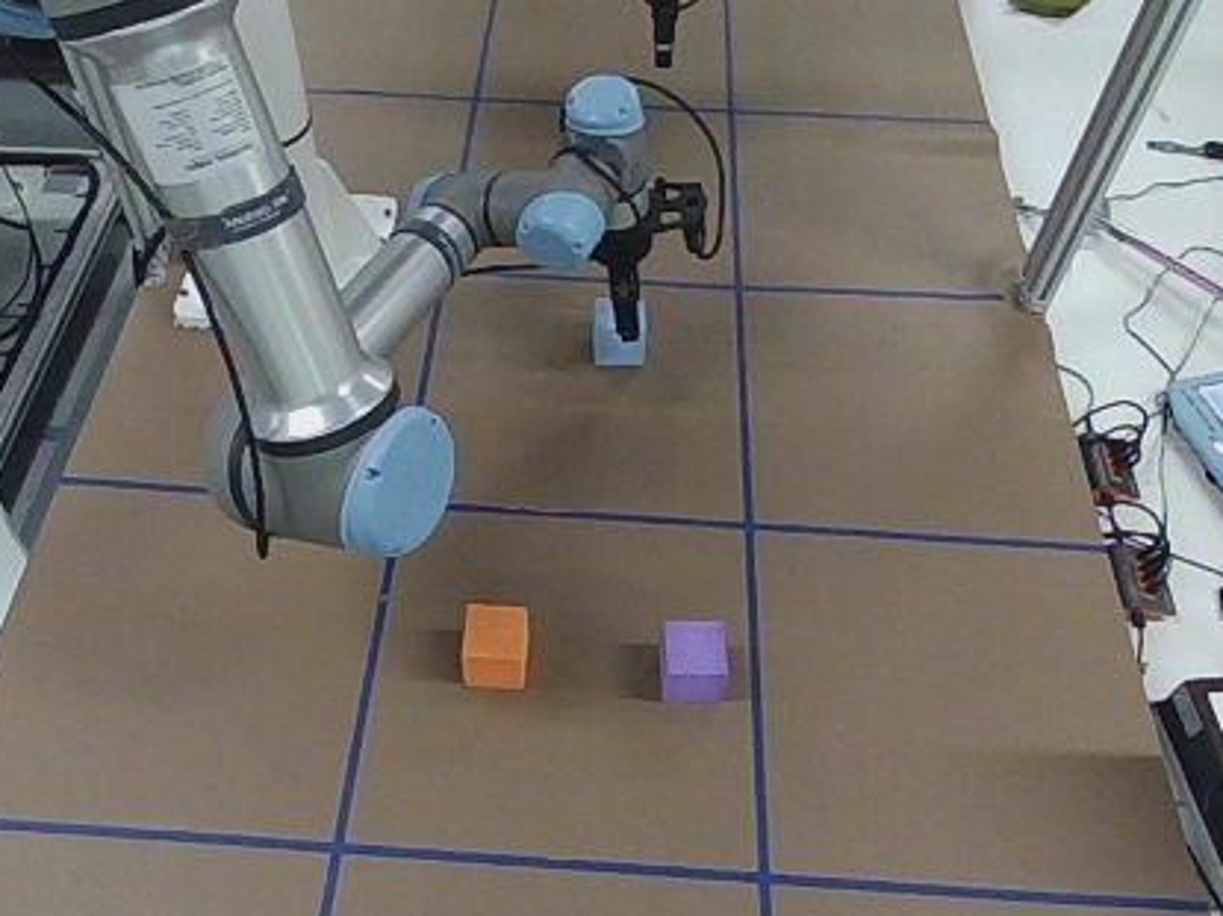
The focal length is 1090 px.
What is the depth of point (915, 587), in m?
1.190
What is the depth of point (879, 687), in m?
1.120
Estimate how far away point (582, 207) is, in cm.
103.6
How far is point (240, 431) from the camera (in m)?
0.858
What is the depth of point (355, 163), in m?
1.616
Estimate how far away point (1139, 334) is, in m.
1.554
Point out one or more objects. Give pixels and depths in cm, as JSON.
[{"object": "grey aluminium post", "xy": [1153, 60], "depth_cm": 113.6}, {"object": "long grabber stick", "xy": [1139, 245], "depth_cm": 165.7}]
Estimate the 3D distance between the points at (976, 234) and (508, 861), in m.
1.096
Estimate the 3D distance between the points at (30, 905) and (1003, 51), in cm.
202.9
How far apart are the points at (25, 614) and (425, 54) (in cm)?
113.1
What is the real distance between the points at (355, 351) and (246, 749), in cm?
47.9
